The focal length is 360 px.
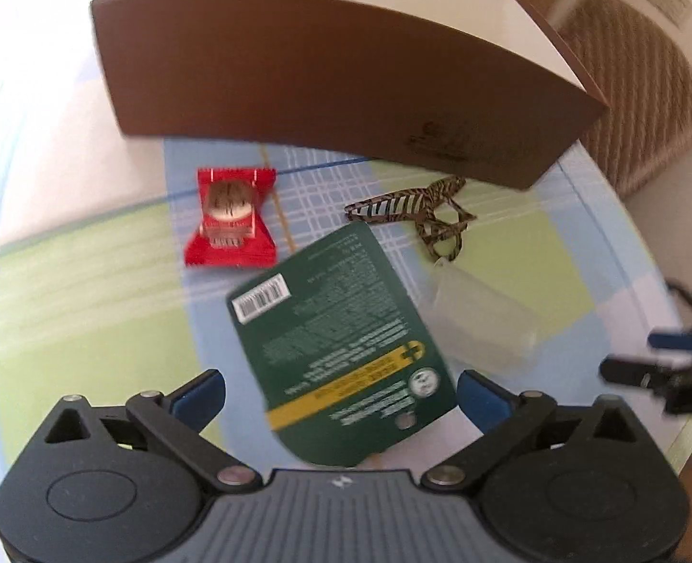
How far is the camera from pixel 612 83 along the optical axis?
0.546 meters

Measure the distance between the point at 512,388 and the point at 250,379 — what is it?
0.536 feet

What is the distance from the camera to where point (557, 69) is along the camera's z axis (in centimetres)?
22.9

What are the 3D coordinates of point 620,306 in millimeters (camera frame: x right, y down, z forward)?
(261, 22, 264)

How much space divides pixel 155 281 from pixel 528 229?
28.0 cm

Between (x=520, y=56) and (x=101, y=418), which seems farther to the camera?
(x=520, y=56)

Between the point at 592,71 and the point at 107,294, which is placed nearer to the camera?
the point at 107,294

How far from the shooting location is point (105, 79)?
16.4 cm

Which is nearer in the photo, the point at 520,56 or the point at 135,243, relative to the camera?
the point at 520,56

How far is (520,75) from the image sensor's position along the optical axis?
0.173m

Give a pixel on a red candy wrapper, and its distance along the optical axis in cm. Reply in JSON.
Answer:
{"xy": [231, 218], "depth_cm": 18.7}

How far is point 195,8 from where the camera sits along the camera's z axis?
13.4 cm

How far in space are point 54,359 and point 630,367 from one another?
0.346m

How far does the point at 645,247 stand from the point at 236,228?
1.443 ft

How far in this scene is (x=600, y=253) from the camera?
0.930 ft

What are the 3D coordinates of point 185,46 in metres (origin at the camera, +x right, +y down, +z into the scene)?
(-0.091, -0.135, 0.156)

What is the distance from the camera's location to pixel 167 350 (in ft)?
0.574

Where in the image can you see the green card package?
[339, 335]

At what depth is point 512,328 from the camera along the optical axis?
0.226 metres
